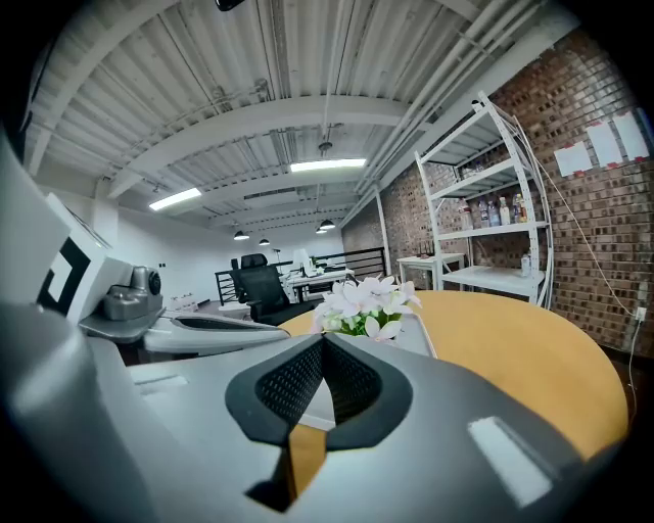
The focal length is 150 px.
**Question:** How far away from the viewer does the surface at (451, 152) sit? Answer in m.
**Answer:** About 1.13 m.

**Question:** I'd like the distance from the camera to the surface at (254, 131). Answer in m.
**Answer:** About 1.45 m.

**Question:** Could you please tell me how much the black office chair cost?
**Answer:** I'm sorry, but the chair's price can't be told from this photo.

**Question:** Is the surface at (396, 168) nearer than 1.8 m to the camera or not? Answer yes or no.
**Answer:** No.

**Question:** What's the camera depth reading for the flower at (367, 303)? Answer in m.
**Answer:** About 0.24 m.

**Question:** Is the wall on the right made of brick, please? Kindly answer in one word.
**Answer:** Yes

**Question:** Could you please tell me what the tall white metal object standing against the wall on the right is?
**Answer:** It is a shelving unit with several open shelves.

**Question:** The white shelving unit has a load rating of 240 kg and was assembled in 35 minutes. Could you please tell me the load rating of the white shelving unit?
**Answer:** 240 kg

